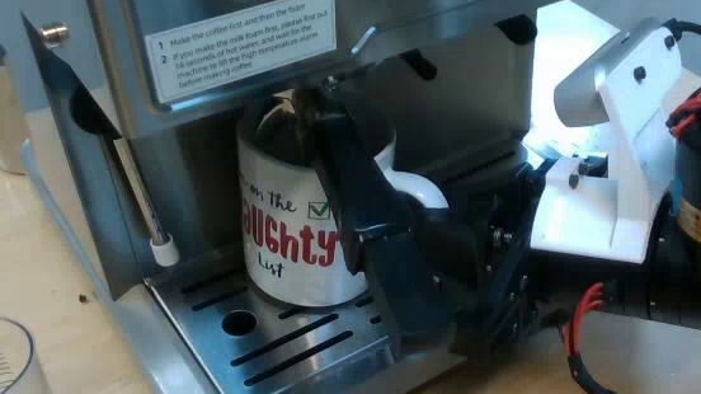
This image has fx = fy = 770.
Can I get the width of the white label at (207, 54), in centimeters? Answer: It's about 2.3cm across.
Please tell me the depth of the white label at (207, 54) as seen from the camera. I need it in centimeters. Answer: Looks like 25.2cm.
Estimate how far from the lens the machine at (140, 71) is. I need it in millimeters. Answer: Somewhere near 241mm.
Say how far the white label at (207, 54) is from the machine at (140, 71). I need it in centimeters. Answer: About 2.3cm apart.
